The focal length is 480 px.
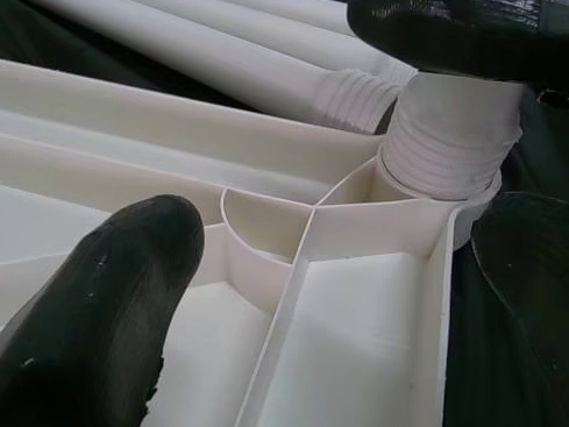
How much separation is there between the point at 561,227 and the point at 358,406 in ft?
0.372

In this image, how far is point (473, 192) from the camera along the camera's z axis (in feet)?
0.659

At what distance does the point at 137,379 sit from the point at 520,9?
0.372ft

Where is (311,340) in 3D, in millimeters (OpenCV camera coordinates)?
(11, 49, 186)

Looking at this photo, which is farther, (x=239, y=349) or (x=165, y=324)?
(x=239, y=349)

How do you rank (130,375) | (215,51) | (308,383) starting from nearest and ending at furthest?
(130,375), (308,383), (215,51)

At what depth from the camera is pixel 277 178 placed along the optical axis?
0.839 ft

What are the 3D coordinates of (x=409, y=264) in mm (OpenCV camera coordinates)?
(56, 23, 211)

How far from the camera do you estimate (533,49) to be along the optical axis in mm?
112

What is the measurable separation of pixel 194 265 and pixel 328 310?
0.107 m

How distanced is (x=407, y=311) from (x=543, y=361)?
11.9 cm

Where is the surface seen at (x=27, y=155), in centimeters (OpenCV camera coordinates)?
(-13.0, -3.0, 24.1)

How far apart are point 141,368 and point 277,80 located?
0.752 feet

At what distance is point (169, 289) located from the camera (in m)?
0.085

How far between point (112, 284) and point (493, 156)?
0.169m

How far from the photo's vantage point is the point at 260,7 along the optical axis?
13.62 inches

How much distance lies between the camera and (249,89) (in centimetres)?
28.9

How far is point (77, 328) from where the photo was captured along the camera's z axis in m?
0.061

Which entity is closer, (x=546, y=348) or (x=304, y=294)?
(x=546, y=348)

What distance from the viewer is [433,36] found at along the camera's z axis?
0.378ft

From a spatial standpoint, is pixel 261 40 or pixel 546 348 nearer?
pixel 546 348

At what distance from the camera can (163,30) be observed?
1.063ft

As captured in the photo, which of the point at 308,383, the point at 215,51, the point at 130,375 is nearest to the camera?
the point at 130,375
